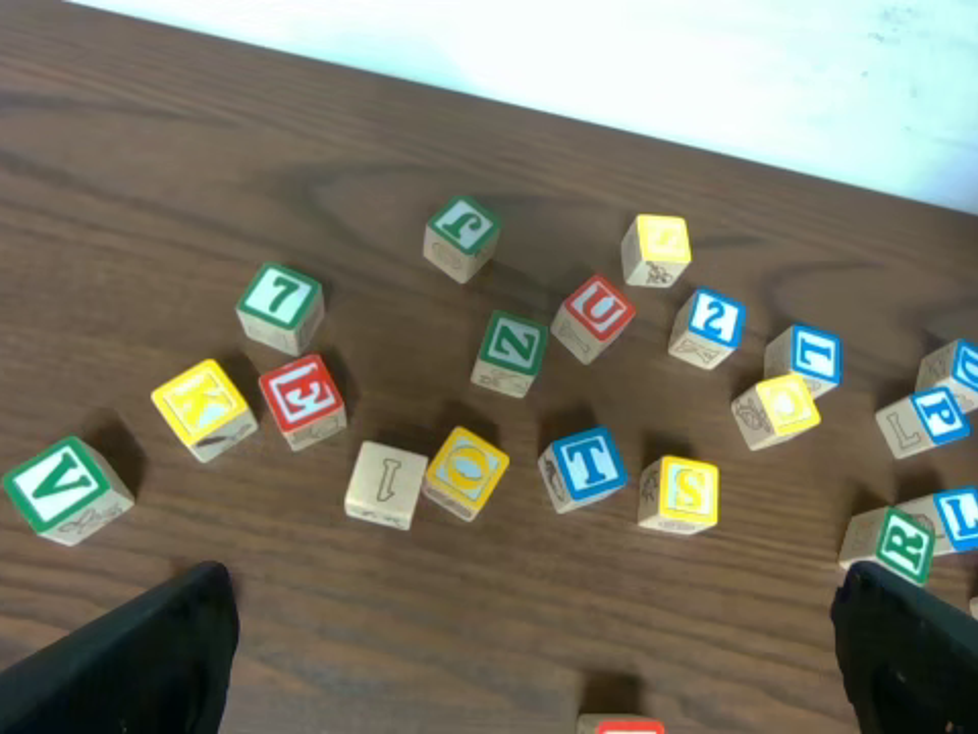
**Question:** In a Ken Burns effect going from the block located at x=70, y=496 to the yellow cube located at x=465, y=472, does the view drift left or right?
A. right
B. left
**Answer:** A.

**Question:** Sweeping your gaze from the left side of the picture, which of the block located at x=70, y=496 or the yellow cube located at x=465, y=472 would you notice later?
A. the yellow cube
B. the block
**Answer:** A.

